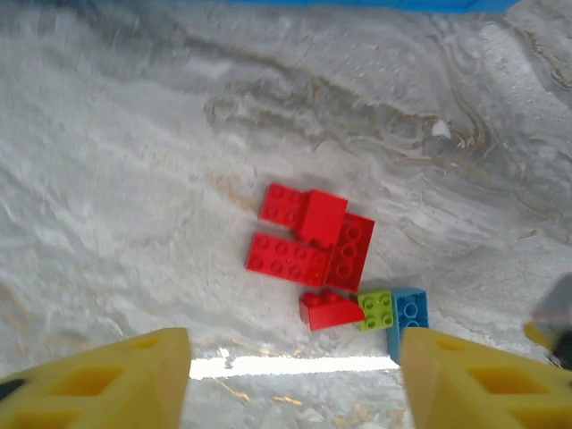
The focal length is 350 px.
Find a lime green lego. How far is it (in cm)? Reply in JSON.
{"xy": [376, 306], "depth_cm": 30.4}
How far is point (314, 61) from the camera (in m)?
0.315
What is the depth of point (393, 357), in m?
0.320
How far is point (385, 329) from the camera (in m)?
0.327
